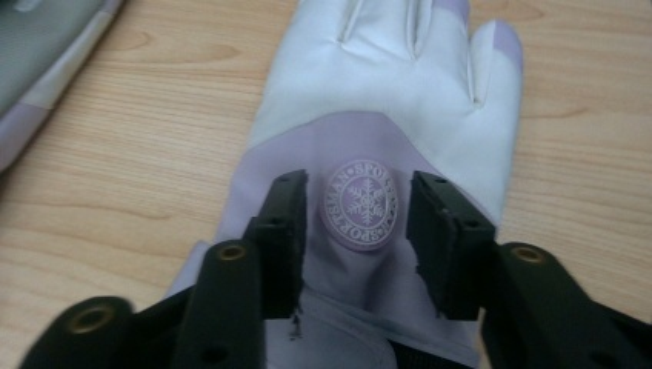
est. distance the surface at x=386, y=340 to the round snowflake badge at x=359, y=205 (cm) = 3.7
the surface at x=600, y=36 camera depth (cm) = 18.5
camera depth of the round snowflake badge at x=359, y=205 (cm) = 9.8
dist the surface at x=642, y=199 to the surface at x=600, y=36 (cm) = 9.7
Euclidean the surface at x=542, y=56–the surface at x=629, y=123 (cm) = 5.4
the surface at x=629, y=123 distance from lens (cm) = 16.5
